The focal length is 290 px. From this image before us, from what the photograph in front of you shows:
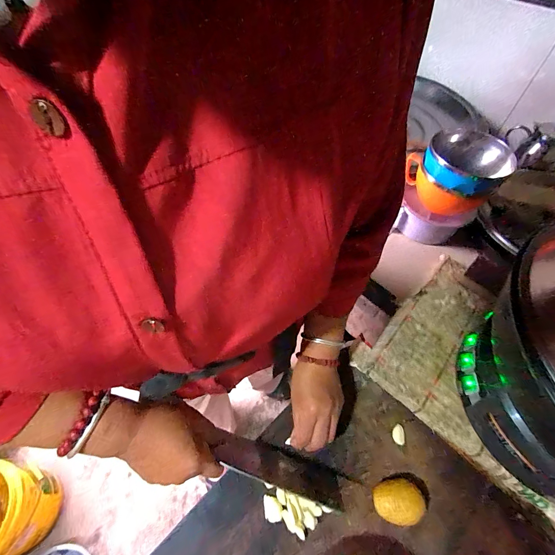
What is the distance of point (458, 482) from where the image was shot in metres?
0.41

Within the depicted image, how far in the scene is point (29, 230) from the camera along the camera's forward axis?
13.2 centimetres

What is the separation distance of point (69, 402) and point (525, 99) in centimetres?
109.3

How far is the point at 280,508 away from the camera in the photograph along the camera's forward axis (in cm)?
39.4

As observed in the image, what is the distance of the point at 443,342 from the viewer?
1.562 feet

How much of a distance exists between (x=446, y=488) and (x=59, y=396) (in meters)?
0.50

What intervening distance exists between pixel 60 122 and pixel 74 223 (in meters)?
0.04

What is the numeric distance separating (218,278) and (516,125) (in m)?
0.94

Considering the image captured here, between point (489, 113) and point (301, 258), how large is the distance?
961mm

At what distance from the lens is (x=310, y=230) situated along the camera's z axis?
0.18m

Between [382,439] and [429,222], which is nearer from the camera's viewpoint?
[382,439]

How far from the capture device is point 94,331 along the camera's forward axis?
164 millimetres

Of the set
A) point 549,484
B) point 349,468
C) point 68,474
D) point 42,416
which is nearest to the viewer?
point 42,416

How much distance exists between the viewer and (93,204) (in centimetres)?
13.1

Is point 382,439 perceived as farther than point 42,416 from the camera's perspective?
Yes

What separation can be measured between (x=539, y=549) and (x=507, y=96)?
961 mm

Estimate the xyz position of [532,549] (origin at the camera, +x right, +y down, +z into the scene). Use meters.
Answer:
(0.330, 0.351, 0.368)

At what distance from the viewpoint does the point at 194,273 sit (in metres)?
0.17

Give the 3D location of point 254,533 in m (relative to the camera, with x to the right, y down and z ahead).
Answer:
(-0.029, 0.336, 0.387)

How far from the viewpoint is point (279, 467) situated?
16.75 inches

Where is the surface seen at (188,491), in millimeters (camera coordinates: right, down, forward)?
(-309, 747, 1034)

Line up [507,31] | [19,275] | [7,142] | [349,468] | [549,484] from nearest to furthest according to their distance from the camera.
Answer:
1. [7,142]
2. [19,275]
3. [549,484]
4. [349,468]
5. [507,31]

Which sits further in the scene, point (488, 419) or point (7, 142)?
point (488, 419)
